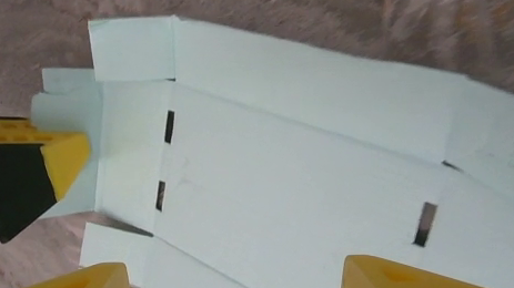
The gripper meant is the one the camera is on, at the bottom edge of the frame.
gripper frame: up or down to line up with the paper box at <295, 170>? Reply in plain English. Move down.
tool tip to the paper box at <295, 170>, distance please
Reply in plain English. I'd put it at 5.3 in.
